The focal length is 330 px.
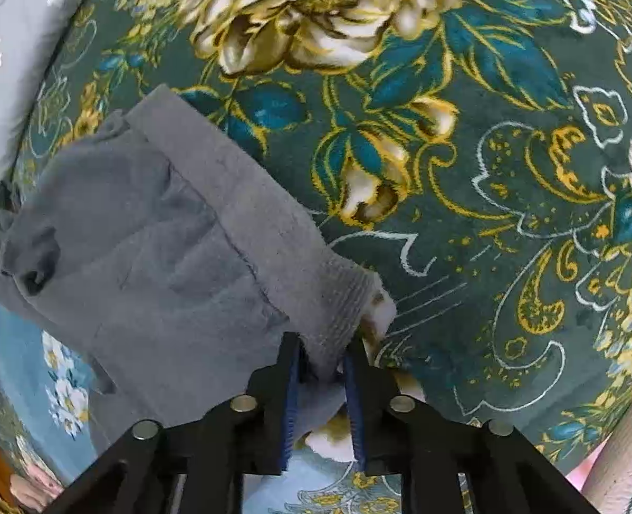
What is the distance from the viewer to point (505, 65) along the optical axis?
0.173 metres

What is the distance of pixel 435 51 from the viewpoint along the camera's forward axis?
0.606ft

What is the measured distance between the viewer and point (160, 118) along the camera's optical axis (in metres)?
0.211

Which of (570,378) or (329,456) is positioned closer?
(570,378)

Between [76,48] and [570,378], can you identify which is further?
[76,48]

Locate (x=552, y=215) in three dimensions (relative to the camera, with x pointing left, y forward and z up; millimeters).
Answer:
(-163, 179, 28)

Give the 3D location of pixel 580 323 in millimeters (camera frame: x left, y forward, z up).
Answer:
(-201, 183, -51)

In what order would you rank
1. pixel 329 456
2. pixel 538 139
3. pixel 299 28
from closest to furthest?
pixel 538 139, pixel 299 28, pixel 329 456

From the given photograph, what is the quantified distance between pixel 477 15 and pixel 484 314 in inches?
8.81

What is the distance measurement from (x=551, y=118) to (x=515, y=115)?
0.101 ft

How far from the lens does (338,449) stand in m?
0.242

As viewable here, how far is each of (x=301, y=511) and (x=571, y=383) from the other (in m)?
0.290

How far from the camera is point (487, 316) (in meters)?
0.200

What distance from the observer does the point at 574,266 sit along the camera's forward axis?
0.590 ft

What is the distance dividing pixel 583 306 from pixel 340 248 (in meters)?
0.194

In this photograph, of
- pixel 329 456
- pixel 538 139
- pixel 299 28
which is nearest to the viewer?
pixel 538 139

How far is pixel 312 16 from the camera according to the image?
201 mm

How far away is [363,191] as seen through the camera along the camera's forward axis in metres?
0.211

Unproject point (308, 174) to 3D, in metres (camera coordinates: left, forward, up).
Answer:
(0.005, 0.219, 0.057)

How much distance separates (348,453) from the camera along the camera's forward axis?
9.44 inches

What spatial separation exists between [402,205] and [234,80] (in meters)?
0.161

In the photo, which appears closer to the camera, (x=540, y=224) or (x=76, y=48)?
(x=540, y=224)

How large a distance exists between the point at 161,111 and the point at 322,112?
0.405 feet
